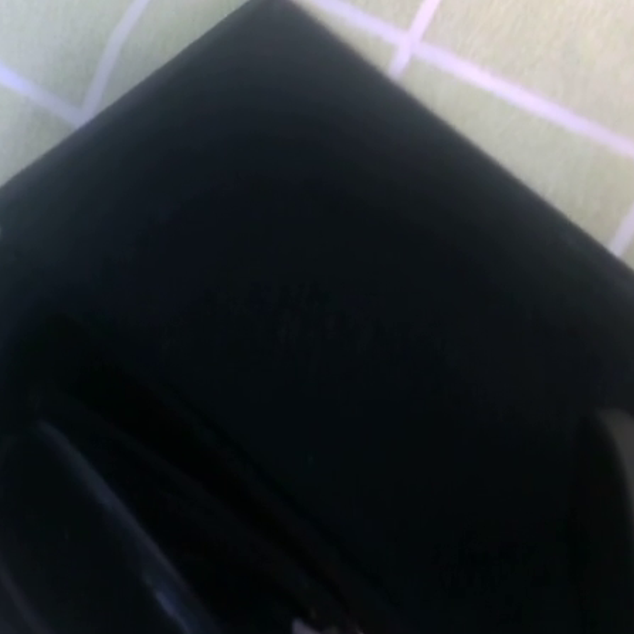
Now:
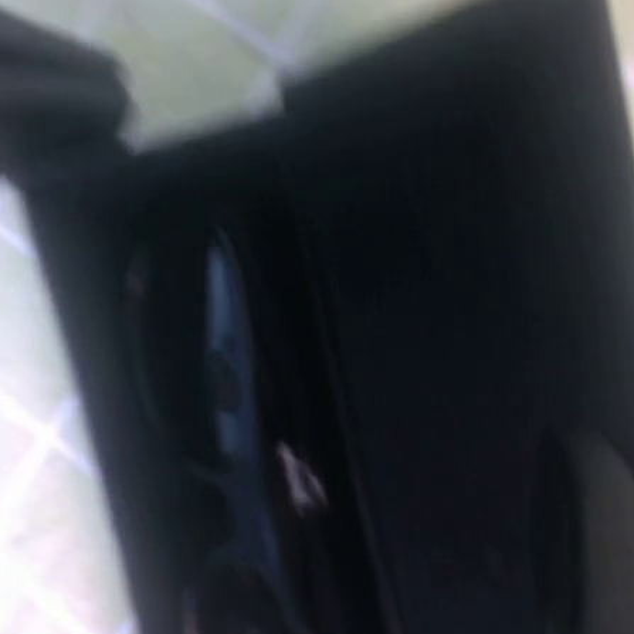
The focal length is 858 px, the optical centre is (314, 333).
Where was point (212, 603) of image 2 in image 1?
out of view
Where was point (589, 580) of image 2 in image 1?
on the gripper
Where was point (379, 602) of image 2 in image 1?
out of view
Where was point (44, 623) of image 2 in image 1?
out of view
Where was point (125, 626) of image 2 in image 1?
out of view
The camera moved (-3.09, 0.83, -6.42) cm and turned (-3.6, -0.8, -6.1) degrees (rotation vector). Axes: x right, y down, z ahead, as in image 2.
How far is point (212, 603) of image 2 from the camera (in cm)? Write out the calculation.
Match in image 1: out of view, so can't triangulate
Estimated depth ≈ 23.3 cm
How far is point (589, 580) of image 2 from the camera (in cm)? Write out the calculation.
Match in image 1: it moves with the camera, so can't triangulate
Estimated depth ≈ 7.2 cm
